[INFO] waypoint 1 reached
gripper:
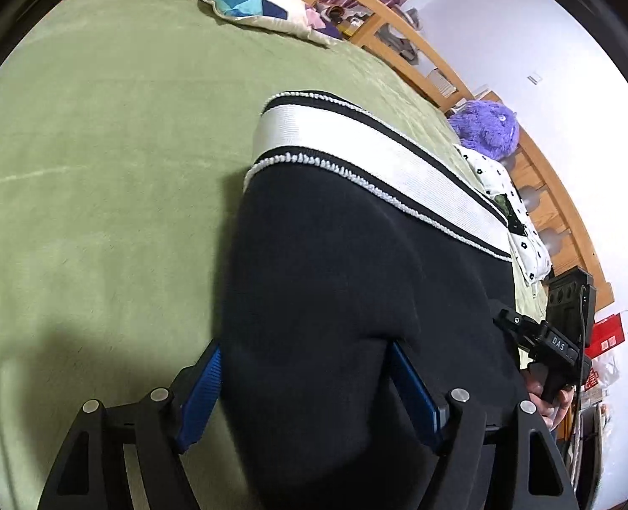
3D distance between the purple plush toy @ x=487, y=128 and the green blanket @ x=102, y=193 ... 146 cm
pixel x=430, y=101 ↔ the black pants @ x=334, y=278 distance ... 146 cm
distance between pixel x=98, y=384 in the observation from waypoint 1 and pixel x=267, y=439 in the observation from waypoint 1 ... 7 cm
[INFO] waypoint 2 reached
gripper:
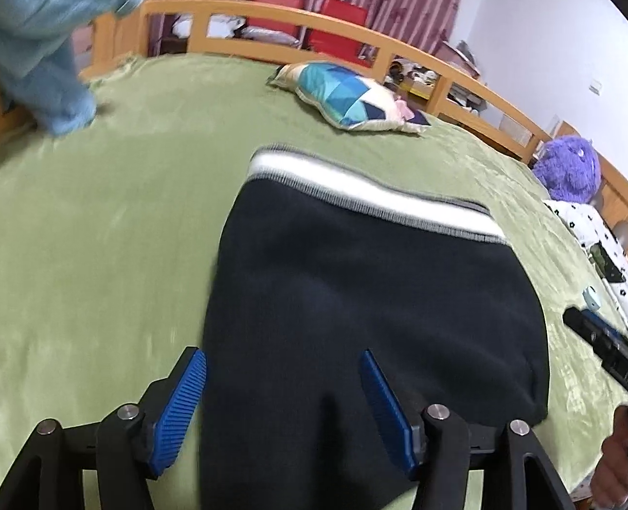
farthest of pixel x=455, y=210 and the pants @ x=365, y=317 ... pixel x=455, y=210
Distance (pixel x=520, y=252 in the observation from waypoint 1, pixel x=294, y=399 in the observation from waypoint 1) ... 97 cm
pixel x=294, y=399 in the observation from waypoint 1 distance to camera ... 8 cm
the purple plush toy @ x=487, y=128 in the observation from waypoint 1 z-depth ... 97 cm
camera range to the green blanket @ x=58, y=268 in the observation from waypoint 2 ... 19 cm
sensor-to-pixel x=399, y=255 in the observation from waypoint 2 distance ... 25 cm
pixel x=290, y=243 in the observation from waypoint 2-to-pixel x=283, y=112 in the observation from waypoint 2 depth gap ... 37 cm
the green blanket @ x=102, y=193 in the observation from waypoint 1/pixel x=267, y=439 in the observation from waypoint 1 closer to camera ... pixel x=267, y=439 in the observation from waypoint 1
